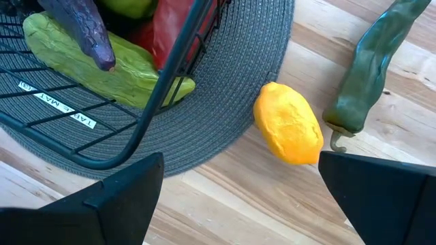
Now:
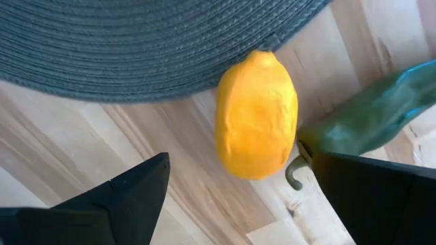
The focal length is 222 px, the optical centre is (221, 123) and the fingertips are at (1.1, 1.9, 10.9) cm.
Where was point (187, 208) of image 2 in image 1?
[286, 221]
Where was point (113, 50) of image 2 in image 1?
[187, 132]
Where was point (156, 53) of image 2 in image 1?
[210, 121]
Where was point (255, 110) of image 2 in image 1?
[280, 115]
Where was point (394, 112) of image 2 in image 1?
[369, 68]
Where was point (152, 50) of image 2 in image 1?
[208, 121]
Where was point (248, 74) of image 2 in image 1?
[265, 99]
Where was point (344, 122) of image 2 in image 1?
[342, 93]
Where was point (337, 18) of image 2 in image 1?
[300, 43]
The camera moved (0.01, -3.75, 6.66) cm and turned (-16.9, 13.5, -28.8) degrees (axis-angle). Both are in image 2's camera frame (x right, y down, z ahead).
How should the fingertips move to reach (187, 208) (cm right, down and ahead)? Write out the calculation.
Same point in image 1: (286, 221)
Lens distortion: small
With the camera's turn undone = (286, 221) rotated by (16.9, -13.5, 28.8) degrees = (197, 156)
Shift in y = 156 - 208 = -52 px
Pixels from centre = 156 - 123 = 33 px
Depth = (focal length × move down - pixels from centre × move ahead) / shift = (222 × (-3.75) - 33 × 6.66) / (-52) = (-832.5 - 219.78) / (-52) = -1052.28 / (-52) = 20.2 cm
Right of the camera = (x - centre x) × depth / focal length = (187 - 221) × 20.2 / 222 = -3.1 cm
Down from the camera = (y - centre y) × depth / focal length = (208 - 123) × 20.2 / 222 = 7.7 cm
Offset = (right, down, depth) - fingertips = (-3.1, 7.7, 20.2) - (1.1, 1.9, 10.9) = (-4.2, 5.8, 9.3) cm
Is that point where the fingertips would close? no
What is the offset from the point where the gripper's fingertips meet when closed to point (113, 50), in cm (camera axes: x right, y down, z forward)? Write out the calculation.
Same point in image 1: (187, 132)
Lens distortion: small
With the camera's turn undone = (187, 132) rotated by (16.9, -13.5, 28.8) degrees = (147, 32)
Shift in x = 147 - 113 = 34 px
Pixels from centre = 147 - 221 = -74 px
Depth = (focal length × move right - pixels from centre × move ahead) / shift = (222 × 0.01 - (-74) × 6.66) / 34 = (2.22 - (-492.84)) / 34 = 495.06 / 34 = 14.6 cm
Right of the camera = (x - centre x) × depth / focal length = (113 - 221) × 14.6 / 222 = -7.1 cm
Down from the camera = (y - centre y) × depth / focal length = (50 - 123) × 14.6 / 222 = -4.8 cm
Offset = (right, down, depth) - fingertips = (-7.1, -4.8, 14.6) - (1.1, 1.9, 10.9) = (-8.2, -6.7, 3.7) cm
Is that point where the fingertips would close? no
